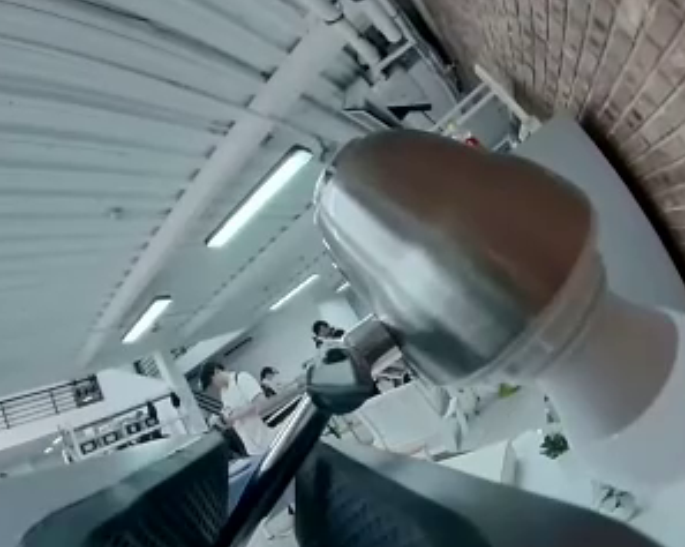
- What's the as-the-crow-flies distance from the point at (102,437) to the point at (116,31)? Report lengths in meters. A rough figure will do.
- around 4.7 m
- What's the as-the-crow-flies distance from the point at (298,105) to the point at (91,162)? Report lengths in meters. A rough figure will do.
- around 1.6 m
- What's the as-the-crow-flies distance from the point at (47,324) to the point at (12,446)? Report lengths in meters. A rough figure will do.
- around 2.2 m
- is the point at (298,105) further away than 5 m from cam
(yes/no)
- no
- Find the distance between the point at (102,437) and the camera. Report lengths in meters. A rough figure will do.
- around 3.7 m
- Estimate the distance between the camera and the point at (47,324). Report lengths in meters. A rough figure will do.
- around 2.9 m
